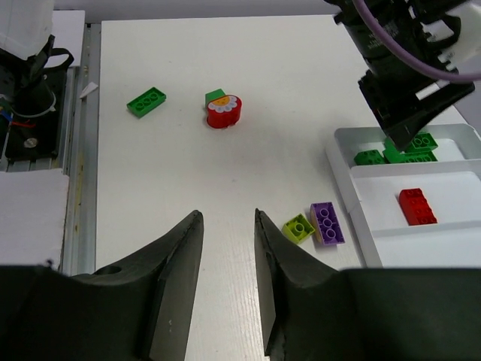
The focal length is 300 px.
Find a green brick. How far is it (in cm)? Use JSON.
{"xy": [370, 157], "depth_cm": 48.7}
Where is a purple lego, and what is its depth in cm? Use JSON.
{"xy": [325, 221], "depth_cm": 42.5}
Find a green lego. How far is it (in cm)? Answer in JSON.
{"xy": [152, 98], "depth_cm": 52.0}
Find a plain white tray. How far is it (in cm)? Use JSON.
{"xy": [448, 180], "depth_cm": 49.8}
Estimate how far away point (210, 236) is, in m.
0.410
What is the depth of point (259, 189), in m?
0.458
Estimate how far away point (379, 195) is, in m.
0.469
